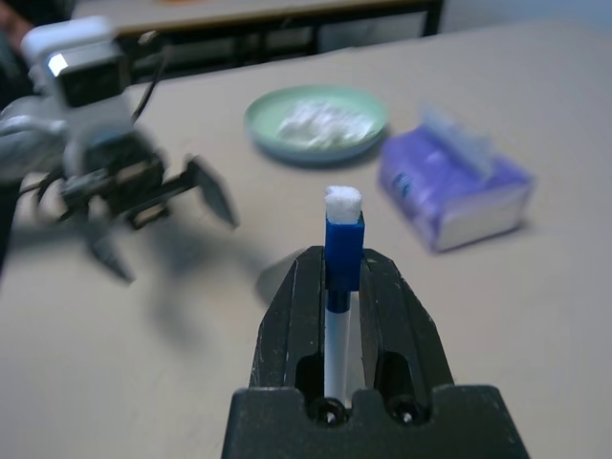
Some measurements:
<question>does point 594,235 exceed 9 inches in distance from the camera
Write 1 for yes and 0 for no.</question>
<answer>1</answer>
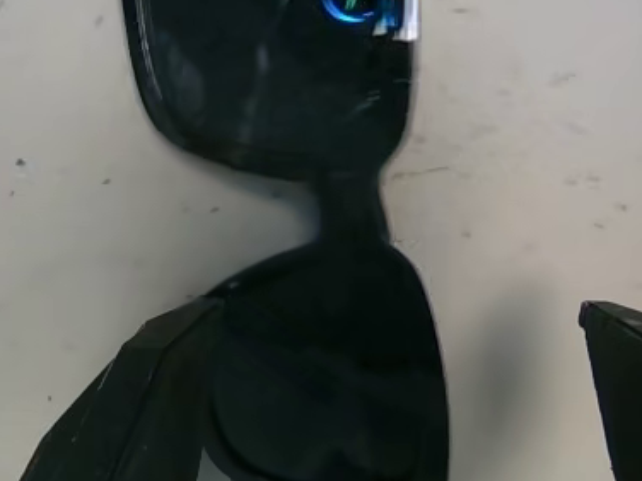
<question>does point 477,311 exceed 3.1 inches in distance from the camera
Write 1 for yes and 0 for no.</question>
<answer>1</answer>
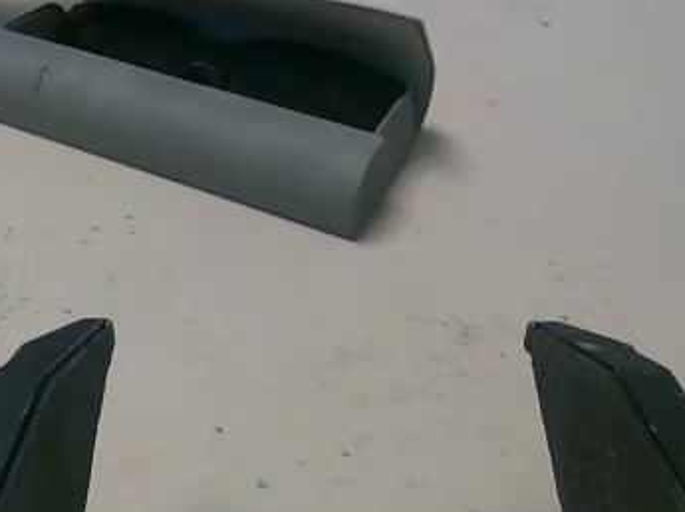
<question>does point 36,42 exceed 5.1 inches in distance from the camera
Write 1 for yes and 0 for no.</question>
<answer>1</answer>
